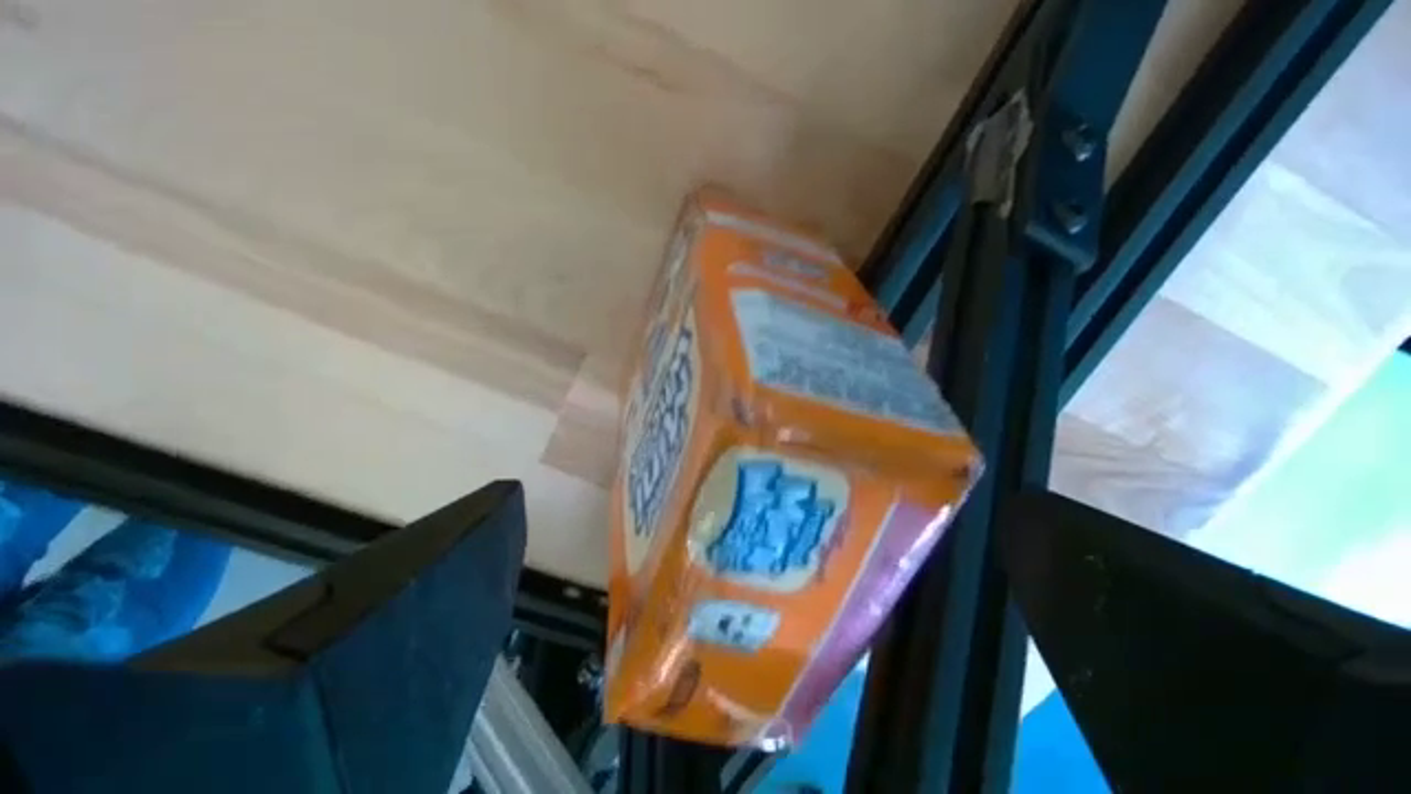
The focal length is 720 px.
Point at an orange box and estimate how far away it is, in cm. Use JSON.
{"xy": [770, 442], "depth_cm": 10.0}
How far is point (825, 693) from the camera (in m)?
0.12
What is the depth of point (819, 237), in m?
0.21
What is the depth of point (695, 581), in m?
0.11
